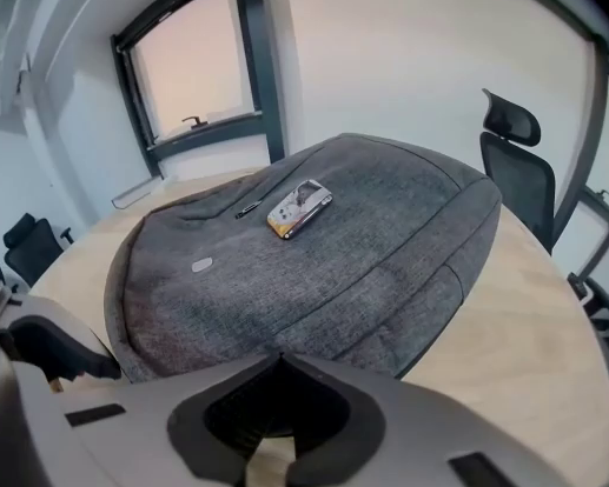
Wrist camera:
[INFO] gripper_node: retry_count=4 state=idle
What's the camera depth reading for the spot at (437, 212)?

16.2 centimetres

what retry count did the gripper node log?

The gripper node logged a retry count of 4.

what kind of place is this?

an office or meeting room

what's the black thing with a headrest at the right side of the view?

an office chair

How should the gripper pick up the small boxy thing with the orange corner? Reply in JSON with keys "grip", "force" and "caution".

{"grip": "pinch it across its narrower sides from above", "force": "light to moderate", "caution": "avoid snagging the fabric underneath"}

